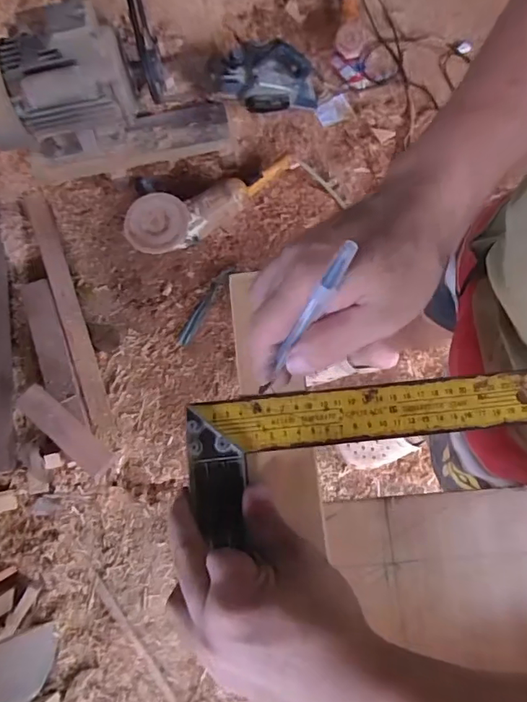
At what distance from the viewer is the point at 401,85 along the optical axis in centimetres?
146.3

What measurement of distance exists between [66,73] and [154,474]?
3.251ft

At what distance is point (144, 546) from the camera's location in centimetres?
123.4

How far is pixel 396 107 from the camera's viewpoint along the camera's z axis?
1.46 metres

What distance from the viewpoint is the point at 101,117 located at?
48.30 inches

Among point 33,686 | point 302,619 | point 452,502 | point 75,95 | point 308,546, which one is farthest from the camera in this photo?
point 75,95

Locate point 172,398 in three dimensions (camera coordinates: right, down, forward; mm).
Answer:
(-245, 129, 1309)

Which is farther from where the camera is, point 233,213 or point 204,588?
point 233,213

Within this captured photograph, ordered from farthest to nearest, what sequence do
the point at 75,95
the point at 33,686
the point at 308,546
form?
the point at 75,95 > the point at 33,686 > the point at 308,546

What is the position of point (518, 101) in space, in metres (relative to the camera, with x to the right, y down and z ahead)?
(0.141, -0.139, 0.270)

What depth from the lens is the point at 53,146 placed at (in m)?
1.32

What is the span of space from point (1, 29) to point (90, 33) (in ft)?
2.09

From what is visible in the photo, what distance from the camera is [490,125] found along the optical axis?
0.27 metres

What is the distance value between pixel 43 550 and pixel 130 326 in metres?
0.62

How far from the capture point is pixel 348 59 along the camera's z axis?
1465 millimetres

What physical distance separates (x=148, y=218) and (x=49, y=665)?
1074 millimetres

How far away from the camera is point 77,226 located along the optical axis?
143.8 centimetres

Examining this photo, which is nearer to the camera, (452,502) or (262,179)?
(452,502)

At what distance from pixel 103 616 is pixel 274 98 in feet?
4.68

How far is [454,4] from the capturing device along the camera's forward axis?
1543mm

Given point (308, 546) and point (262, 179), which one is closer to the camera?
point (308, 546)

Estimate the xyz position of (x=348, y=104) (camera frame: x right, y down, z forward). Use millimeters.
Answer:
(259, -745, 1472)

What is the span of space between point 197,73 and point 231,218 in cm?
38.5
